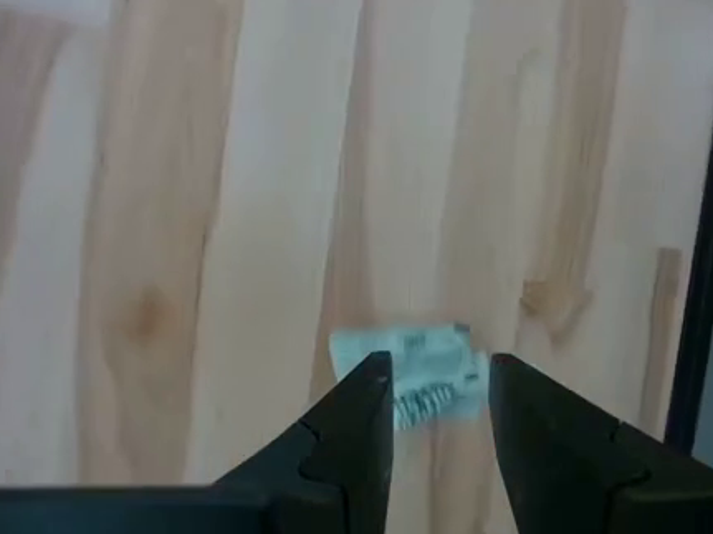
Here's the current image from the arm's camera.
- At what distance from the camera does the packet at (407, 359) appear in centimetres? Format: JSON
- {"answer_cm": 21.9}
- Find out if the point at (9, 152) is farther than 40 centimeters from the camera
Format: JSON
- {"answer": false}
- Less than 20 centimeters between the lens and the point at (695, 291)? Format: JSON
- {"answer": false}
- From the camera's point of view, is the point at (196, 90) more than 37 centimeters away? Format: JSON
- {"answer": false}
